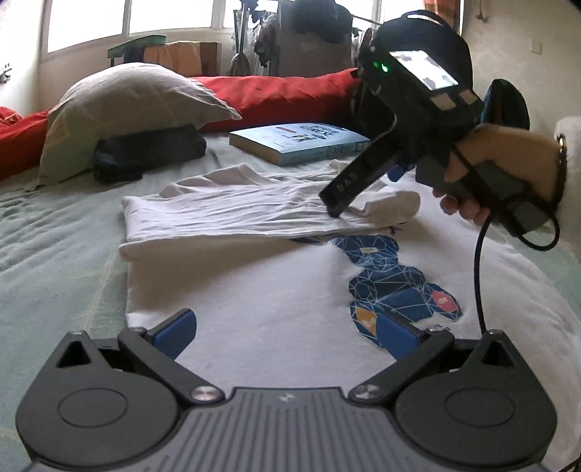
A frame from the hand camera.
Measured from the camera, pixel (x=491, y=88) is 0.89 meters away.
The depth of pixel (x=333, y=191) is 0.23 meters.
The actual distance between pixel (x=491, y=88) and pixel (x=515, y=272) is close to 1.20 meters.
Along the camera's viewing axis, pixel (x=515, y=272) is 0.23 meters out.
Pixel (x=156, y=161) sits 0.42 meters from the camera.
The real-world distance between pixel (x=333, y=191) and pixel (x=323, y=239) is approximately 0.05 meters.
